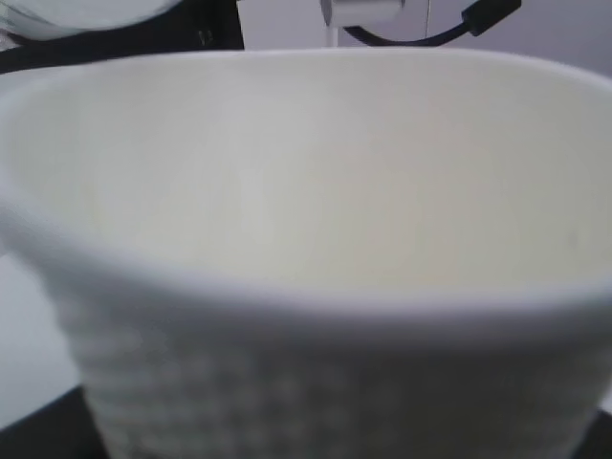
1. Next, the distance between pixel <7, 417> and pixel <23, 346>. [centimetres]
They're about 7.2 centimetres apart.
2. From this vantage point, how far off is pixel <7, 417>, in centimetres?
Pixel <7, 417> sits about 31.6 centimetres away.
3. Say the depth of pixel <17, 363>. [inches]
Roughly 14.2 inches.
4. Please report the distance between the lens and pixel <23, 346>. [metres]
Somewhere near 0.377 metres.
